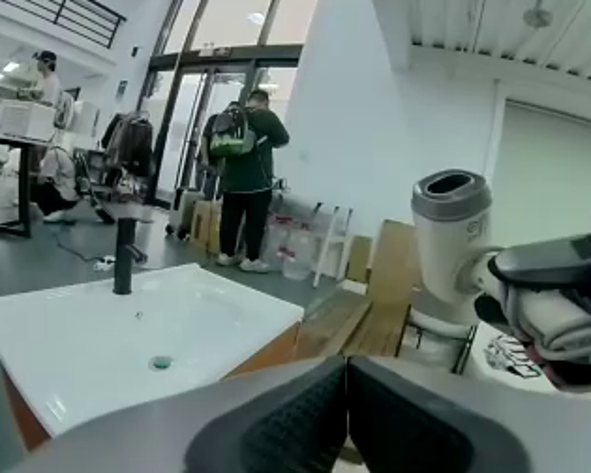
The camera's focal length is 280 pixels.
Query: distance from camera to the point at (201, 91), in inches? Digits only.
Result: 157.9
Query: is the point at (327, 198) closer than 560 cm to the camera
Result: Yes.
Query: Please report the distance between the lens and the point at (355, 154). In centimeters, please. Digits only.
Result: 281.0
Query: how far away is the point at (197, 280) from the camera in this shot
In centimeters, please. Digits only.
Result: 79.7
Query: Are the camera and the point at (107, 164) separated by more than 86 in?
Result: Yes.
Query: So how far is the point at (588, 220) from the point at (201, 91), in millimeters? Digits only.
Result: 5270
